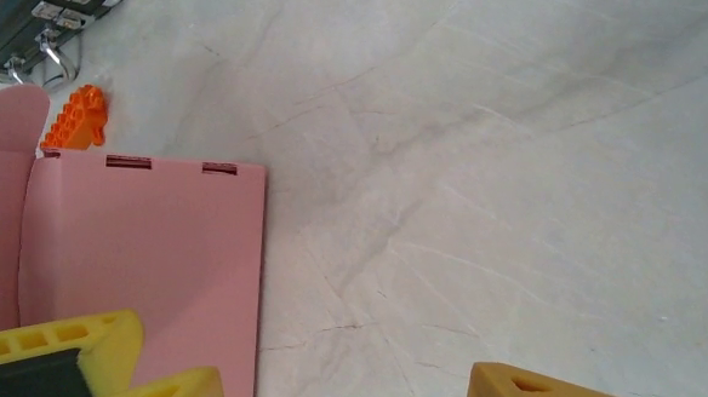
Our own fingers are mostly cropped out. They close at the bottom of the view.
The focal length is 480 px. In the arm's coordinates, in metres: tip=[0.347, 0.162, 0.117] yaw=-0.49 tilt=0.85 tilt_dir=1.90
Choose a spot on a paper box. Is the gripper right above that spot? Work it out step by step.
Paper box: pixel (148, 271)
Going straight down, the gripper lands at: (528, 322)
Offset right in the image ≈ -0.149 m
Offset up in the image ≈ 0.018 m
Image right, in the arm's axes = (cos(yaw), sin(yaw)) = (cos(-0.49), sin(-0.49)) = (0.882, -0.471)
Image up, in the arm's axes = (-sin(yaw), cos(yaw)) = (0.471, 0.882)
Move = offset right × image right + offset up × image up = -0.149 × (0.882, -0.471) + 0.018 × (0.471, 0.882) = (-0.123, 0.086) m
New position = tip + move = (0.347, 0.162) + (-0.123, 0.086) = (0.224, 0.248) m
Length of the move = √((-0.123)² + 0.086²) = 0.150 m
Lined up (within 0.02 m)? 0.150 ≥ 0.02, so no
